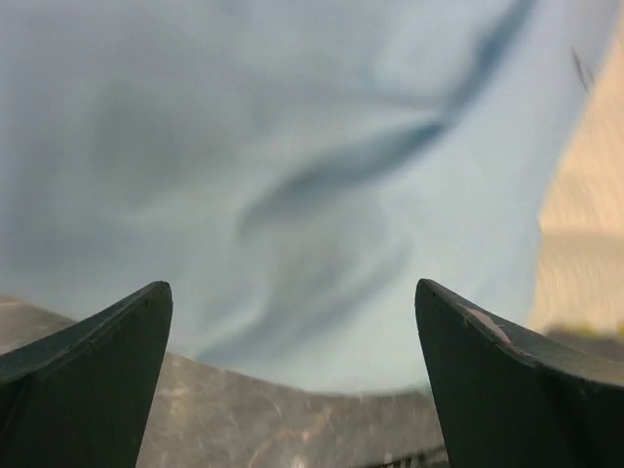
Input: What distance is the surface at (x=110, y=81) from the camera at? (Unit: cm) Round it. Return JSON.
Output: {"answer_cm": 22}
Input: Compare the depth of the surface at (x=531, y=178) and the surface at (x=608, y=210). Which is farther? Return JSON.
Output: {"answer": "surface at (x=608, y=210)"}
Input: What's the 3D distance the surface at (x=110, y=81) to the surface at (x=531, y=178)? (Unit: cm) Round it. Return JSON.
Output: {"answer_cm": 30}
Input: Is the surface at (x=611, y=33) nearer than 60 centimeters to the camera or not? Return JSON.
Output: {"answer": true}
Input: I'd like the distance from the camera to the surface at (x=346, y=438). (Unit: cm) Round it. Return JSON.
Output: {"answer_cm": 38}
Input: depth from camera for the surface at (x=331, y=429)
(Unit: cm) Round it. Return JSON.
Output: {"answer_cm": 37}
